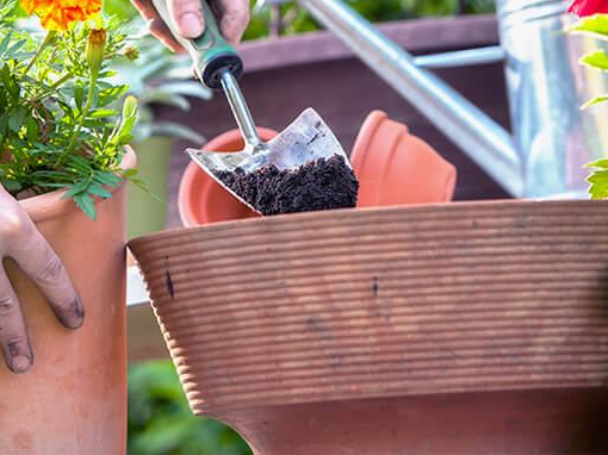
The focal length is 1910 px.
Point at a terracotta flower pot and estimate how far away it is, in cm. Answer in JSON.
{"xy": [397, 166], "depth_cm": 126.3}
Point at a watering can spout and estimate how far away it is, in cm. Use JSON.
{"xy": [398, 70], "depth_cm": 146.8}
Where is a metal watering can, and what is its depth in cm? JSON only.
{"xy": [528, 60], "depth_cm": 146.2}
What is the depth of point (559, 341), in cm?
103.3
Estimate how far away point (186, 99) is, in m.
1.70
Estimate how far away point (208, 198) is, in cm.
126.2
